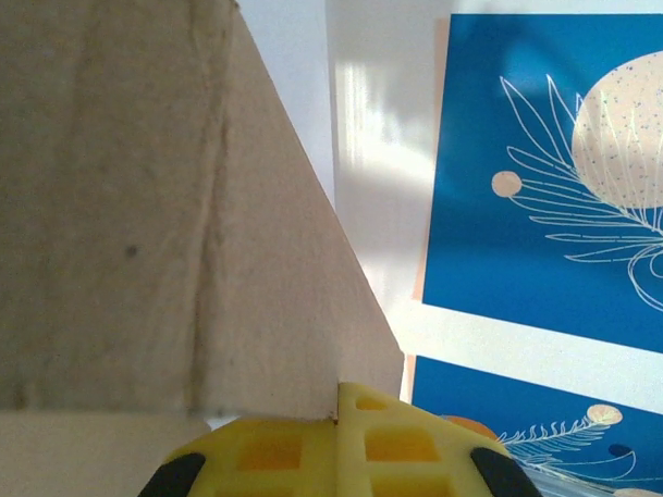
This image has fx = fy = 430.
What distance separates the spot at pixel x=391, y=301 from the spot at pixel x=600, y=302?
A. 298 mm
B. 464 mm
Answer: A
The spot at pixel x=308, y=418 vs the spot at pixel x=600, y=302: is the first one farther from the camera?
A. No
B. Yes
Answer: A
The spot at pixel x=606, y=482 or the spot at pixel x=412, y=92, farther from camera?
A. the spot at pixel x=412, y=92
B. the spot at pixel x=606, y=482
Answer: B
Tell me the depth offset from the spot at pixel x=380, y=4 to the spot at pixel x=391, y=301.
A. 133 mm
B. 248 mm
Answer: B
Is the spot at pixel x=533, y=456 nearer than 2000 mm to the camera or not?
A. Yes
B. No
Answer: A
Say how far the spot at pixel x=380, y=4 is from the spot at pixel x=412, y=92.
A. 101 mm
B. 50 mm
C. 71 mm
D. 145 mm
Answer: A
